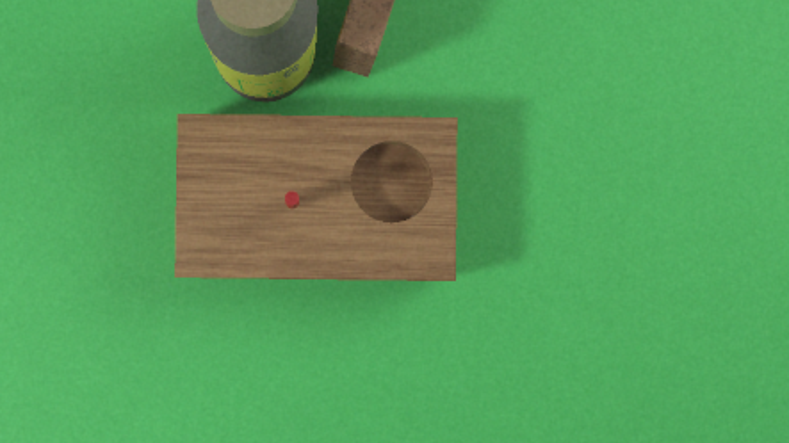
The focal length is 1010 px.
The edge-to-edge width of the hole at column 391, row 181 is 1.4 in.
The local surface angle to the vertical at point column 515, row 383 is 90 degrees.
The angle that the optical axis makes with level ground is 85 degrees.
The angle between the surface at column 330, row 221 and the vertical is 90 degrees.
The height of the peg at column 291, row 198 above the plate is 1.5 in.
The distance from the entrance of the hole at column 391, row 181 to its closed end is 0.5 in.
